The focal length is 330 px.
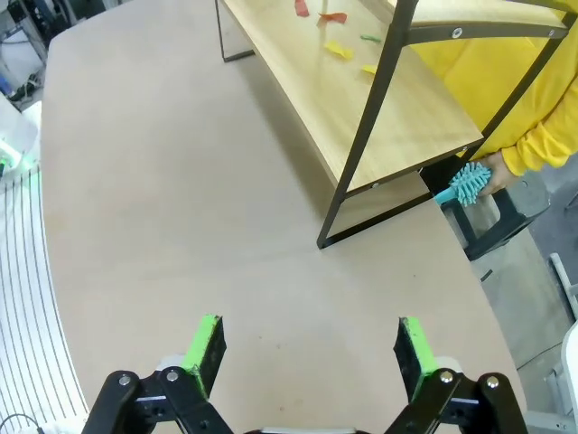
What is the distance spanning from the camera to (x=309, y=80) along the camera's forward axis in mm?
337

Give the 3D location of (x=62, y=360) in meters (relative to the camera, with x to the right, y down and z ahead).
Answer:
(-0.435, 0.263, 0.484)

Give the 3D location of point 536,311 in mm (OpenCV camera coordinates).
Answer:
(1267, 447, 1280)

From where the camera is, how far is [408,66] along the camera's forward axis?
35.5cm

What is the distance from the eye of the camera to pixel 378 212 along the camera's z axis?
0.460m

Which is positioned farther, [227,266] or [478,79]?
[478,79]

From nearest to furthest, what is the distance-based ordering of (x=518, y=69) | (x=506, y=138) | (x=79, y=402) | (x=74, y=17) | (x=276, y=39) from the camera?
(x=276, y=39)
(x=518, y=69)
(x=79, y=402)
(x=506, y=138)
(x=74, y=17)

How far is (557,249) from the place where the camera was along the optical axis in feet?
4.573

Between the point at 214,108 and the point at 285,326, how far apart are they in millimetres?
365

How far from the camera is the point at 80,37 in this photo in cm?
60.5

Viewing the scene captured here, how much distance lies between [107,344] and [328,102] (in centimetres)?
41.5

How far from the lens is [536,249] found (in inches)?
54.80

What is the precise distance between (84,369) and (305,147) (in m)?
0.468

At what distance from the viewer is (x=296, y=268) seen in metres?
0.428

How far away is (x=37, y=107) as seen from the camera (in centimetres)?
68.8

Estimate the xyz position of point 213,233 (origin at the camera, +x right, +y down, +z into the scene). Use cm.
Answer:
(-10.2, 1.3, 44.1)

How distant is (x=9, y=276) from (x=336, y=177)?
0.730 m

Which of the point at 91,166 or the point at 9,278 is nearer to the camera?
the point at 91,166

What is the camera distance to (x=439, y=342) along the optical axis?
1.299 feet

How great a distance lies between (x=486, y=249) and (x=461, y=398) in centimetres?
133.1

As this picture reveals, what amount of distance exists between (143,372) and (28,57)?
7.899 feet

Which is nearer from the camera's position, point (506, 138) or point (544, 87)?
point (544, 87)

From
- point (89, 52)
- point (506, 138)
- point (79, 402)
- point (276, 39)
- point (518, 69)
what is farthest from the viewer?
point (89, 52)
